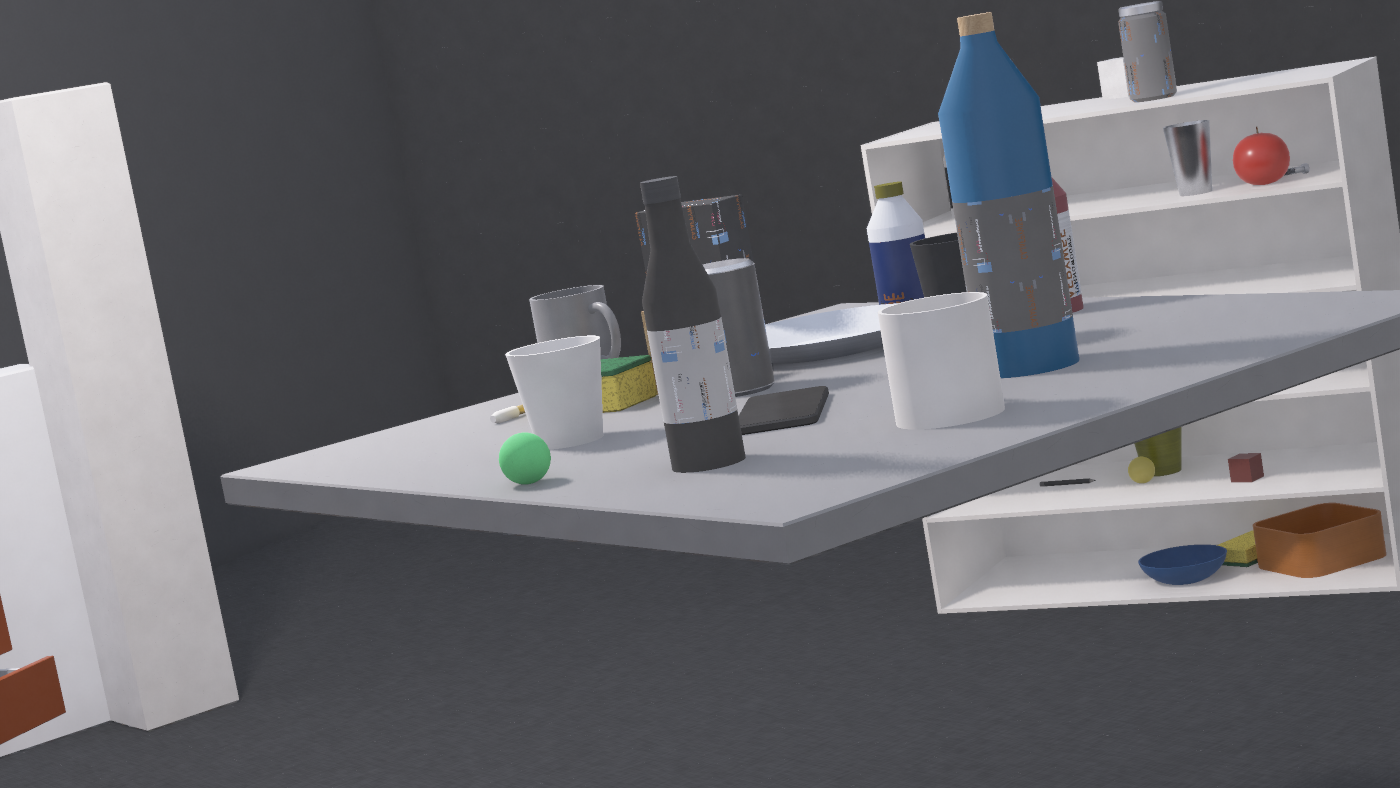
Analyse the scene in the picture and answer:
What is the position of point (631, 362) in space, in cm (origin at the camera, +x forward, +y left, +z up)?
(237.0, 6.5, 3.0)

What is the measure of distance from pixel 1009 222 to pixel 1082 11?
3438 mm

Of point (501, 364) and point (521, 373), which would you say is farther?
point (501, 364)

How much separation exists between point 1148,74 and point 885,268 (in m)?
1.235

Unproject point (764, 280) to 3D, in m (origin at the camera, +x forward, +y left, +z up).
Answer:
(5.918, -0.154, 0.270)

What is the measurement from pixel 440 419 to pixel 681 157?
11.471 feet

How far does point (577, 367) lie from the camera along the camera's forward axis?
2180 millimetres

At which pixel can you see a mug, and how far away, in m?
[941,360], 1.961 m

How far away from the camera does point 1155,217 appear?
4.033 meters

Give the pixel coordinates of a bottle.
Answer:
(687,341)

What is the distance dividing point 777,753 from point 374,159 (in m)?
3.115

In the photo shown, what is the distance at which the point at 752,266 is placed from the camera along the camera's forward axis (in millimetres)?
2311

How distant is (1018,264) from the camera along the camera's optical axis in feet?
6.981

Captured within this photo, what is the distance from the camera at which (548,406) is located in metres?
2.186

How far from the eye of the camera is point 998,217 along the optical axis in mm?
2123

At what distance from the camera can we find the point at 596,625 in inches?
170.62

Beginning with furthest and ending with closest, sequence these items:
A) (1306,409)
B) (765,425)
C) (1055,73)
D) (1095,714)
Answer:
(1055,73), (1306,409), (1095,714), (765,425)

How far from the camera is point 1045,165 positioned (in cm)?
213.7

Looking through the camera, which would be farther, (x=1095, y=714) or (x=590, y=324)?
(x=1095, y=714)
